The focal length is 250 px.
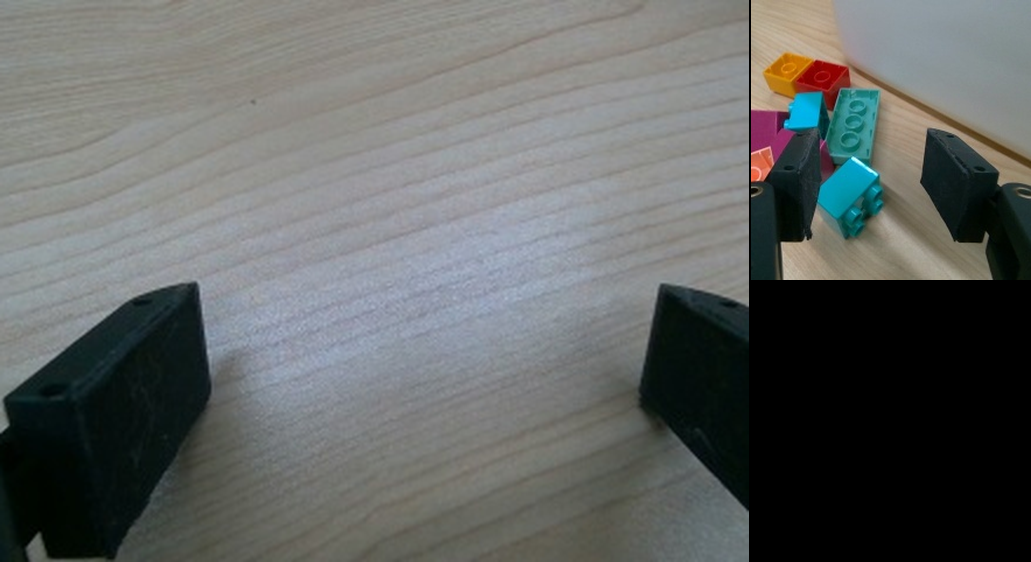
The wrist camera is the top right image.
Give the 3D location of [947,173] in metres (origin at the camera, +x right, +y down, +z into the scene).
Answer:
(0.018, 0.011, 0.087)

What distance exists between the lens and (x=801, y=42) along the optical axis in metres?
0.263

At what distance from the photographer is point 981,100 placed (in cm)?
15.3

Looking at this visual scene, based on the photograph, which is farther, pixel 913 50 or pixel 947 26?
pixel 913 50

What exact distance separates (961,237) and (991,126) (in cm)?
9.5

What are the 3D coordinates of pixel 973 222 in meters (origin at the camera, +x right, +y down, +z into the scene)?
(0.024, 0.025, 0.081)

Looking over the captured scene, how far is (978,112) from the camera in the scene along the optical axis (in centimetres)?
16.1

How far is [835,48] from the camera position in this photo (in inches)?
10.03

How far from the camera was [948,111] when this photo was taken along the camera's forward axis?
0.177 m

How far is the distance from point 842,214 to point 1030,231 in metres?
0.080

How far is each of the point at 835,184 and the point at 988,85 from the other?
0.096 meters

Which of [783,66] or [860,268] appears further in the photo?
[783,66]

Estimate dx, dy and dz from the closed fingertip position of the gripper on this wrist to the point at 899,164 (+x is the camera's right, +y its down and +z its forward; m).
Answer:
(0.014, 0.009, 0.057)

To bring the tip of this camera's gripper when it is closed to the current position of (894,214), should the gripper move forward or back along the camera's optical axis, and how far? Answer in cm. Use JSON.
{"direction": "forward", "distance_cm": 3.6}

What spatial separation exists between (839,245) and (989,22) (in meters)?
0.133

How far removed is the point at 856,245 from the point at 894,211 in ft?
0.095

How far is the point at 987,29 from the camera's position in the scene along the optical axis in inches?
4.86

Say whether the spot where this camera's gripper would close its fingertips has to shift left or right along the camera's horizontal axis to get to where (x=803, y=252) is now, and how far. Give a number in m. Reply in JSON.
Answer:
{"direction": "left", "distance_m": 0.039}

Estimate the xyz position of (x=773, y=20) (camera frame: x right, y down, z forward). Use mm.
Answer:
(-146, -150, 297)

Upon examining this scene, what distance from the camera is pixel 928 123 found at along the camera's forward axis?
0.192m

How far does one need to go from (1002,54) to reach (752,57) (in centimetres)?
23.5

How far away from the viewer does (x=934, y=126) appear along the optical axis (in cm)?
19.0

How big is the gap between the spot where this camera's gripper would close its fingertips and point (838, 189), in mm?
28

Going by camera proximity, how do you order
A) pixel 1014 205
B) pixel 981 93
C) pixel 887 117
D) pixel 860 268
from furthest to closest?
1. pixel 887 117
2. pixel 981 93
3. pixel 860 268
4. pixel 1014 205

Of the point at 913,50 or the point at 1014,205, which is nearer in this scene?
the point at 1014,205

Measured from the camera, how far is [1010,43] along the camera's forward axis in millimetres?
121

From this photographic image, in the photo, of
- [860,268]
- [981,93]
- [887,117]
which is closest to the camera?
[860,268]
